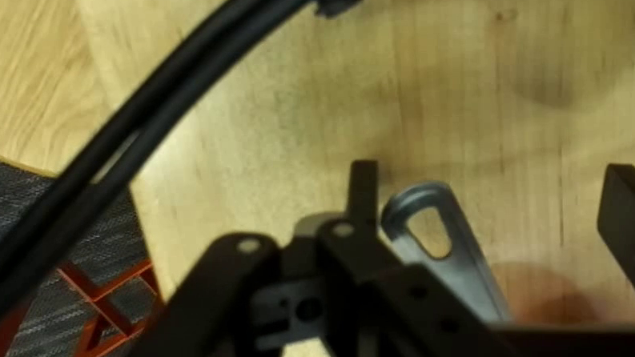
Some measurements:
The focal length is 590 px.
If you measured straight from the grey metal handle at pixel x=464, y=275 to the point at x=291, y=276 with a ruler, what would you get? In the real scene, the grey metal handle at pixel x=464, y=275 and the point at x=291, y=276 are separated by 57 mm, point to point.
what is distance of the point at x=76, y=300 to the camera The distance between the lens and the point at x=76, y=300 is 1329 mm.
farther from camera: the point at x=531, y=336 or the point at x=291, y=276? Seen from the camera, of the point at x=531, y=336 and the point at x=291, y=276 the further one is the point at x=291, y=276.
Depth of the point at x=96, y=54 from the viewer? The point at x=96, y=54 appears at a camera distance of 163 mm.
Looking at this photo, what's the depth of the grey metal handle at pixel x=464, y=275? As far as I can tell, the grey metal handle at pixel x=464, y=275 is 154 mm from the camera.
